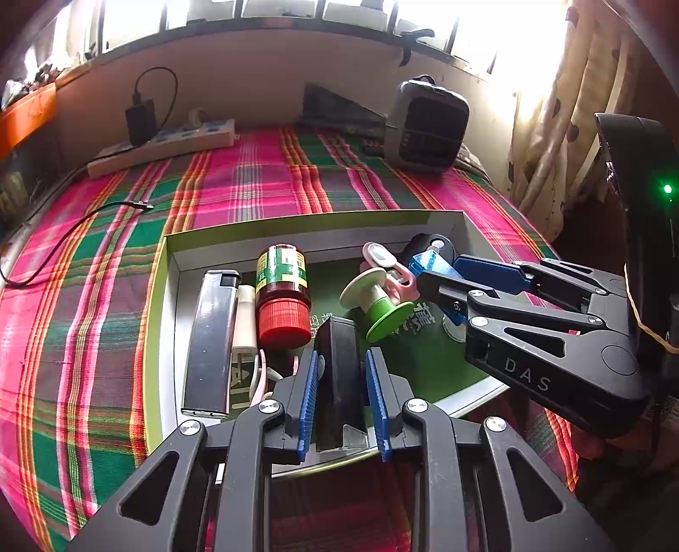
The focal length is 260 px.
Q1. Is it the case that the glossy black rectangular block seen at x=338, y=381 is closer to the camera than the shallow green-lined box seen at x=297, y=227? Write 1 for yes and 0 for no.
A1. 1

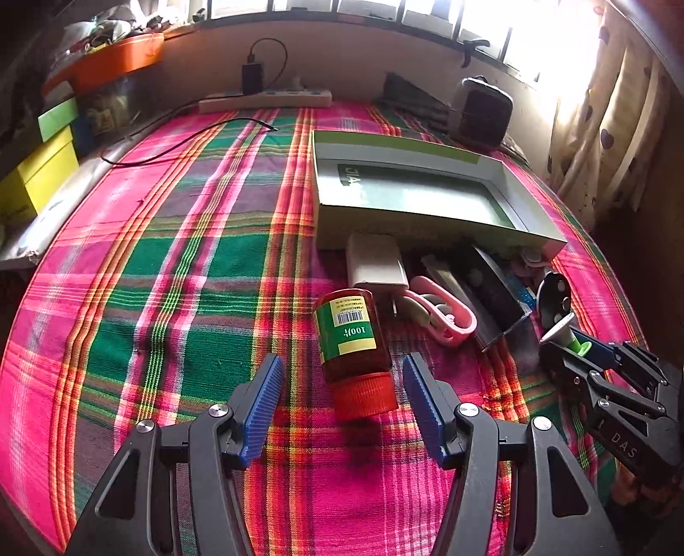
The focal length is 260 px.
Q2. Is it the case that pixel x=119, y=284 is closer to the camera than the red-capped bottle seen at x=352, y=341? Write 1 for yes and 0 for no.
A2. 0

